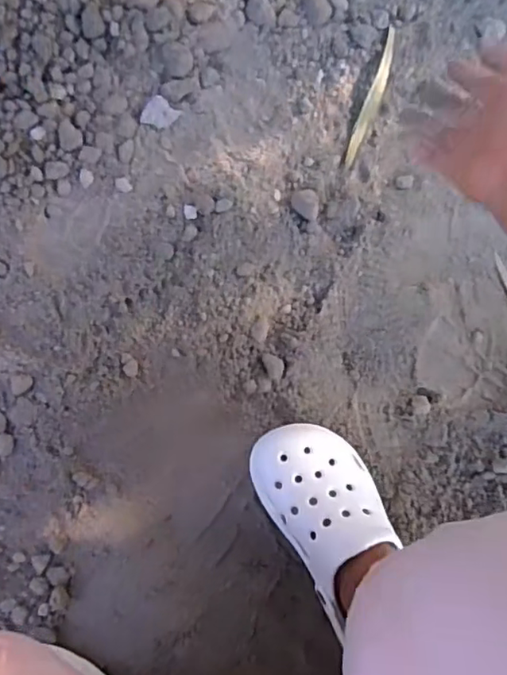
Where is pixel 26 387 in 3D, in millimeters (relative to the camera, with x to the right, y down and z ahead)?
(-225, 50, 563)

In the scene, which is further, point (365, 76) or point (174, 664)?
point (365, 76)

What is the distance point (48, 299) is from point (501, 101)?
431mm

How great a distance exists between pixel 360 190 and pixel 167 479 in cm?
37.3

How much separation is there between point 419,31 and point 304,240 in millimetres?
275

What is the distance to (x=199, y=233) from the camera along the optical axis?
0.599 metres

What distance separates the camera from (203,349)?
1.920 feet

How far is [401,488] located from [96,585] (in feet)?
1.038

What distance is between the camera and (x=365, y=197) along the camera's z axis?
2.104 feet

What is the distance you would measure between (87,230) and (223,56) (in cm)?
23.5

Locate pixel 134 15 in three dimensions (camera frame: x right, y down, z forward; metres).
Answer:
(-0.121, -0.326, 0.594)

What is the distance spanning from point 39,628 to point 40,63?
0.540m

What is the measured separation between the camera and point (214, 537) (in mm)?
566

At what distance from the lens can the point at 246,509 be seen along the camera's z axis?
573 millimetres

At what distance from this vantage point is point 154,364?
0.582 metres

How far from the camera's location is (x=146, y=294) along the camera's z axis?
0.589 metres

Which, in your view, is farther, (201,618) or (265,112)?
(265,112)

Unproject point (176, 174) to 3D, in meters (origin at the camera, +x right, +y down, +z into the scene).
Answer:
(-0.080, -0.168, 0.600)

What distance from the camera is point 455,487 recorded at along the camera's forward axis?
1.940ft

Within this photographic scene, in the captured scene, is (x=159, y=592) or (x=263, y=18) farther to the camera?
(x=263, y=18)

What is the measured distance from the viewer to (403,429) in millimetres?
603
